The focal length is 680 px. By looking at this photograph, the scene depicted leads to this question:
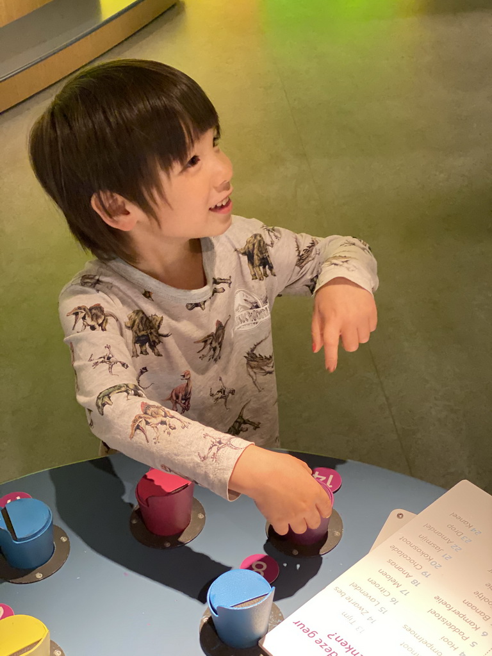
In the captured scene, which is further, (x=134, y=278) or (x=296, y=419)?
(x=296, y=419)

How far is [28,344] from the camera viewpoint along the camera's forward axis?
207 centimetres

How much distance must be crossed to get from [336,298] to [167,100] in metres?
0.37

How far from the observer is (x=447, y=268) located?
2.22m

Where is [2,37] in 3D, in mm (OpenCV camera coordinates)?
(-1167, -1391, 3258)

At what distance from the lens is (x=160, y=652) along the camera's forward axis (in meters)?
0.74

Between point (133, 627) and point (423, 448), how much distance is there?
114cm

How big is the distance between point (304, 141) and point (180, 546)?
2.23 m

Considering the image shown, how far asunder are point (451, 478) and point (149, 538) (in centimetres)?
102

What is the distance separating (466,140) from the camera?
2748mm

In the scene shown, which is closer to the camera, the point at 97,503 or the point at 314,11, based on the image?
the point at 97,503

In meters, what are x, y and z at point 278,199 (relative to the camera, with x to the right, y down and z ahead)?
(0.12, -0.47, 2.51)

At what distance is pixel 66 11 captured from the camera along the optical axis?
135 inches

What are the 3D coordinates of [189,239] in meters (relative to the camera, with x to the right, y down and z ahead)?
(-0.09, -0.14, 1.10)

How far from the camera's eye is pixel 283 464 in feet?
2.56

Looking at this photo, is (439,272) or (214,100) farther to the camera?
(214,100)

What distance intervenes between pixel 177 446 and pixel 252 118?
93.5 inches

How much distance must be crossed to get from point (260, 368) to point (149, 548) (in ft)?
1.57

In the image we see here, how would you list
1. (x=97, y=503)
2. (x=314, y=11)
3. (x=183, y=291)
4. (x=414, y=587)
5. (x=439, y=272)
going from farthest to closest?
(x=314, y=11) > (x=439, y=272) > (x=183, y=291) > (x=97, y=503) > (x=414, y=587)

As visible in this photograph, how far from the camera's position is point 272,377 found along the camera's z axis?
1.30m

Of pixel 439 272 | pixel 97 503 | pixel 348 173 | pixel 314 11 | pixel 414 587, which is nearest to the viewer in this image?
pixel 414 587

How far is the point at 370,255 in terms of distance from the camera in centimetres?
114

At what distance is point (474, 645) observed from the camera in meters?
0.71
